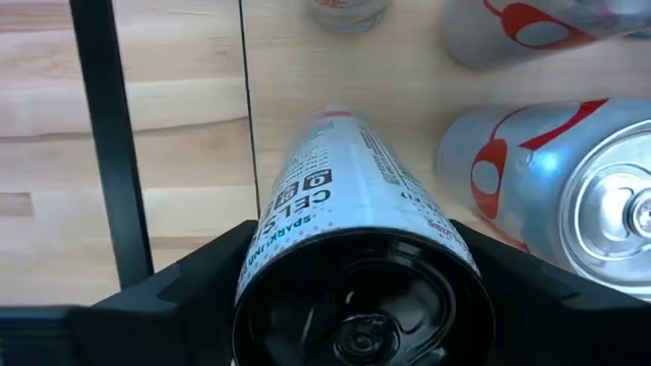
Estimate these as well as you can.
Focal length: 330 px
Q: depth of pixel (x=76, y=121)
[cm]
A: About 27.5 centimetres
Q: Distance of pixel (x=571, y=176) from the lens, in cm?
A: About 9.6 centimetres
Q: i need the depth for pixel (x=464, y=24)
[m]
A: About 0.164 metres
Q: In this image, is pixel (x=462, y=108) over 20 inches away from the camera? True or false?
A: False
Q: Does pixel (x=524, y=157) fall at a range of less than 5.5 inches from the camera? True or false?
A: True
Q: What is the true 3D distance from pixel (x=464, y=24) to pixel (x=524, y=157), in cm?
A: About 8.9 centimetres
